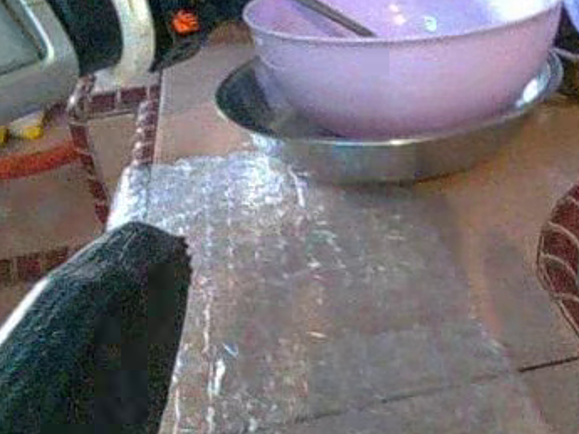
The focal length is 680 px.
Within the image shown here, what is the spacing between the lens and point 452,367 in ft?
0.656

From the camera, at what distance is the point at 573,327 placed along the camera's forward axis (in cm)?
21.0

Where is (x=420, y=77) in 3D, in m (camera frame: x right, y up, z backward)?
(0.051, 0.054, -0.256)

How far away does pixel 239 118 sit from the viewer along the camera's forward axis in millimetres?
316

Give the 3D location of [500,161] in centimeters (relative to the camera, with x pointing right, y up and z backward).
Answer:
(9.6, 2.5, -29.7)

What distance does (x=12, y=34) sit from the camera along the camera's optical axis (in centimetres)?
26.3

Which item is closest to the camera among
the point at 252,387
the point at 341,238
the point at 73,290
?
the point at 73,290

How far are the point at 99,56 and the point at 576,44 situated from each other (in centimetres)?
24.9

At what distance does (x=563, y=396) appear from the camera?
0.609 ft

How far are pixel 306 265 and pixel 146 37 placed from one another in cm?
12.3

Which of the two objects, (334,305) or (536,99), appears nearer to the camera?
(334,305)

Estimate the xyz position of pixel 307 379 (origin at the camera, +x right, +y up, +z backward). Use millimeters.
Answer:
(6, -49, -206)

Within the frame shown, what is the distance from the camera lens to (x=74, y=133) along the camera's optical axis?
1.446 feet

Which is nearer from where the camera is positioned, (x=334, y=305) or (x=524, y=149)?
(x=334, y=305)

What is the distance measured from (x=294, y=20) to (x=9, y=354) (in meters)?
0.307

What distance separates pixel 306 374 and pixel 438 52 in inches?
5.05

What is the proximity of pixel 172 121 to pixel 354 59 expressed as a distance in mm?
160

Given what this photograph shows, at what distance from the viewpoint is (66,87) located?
0.928ft

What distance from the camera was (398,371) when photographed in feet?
0.663

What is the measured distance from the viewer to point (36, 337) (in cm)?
6.9

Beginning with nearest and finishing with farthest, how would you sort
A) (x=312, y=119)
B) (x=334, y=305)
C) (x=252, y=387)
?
(x=252, y=387) → (x=334, y=305) → (x=312, y=119)

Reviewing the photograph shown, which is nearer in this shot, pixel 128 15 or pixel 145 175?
pixel 128 15

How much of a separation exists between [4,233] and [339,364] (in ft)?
1.311
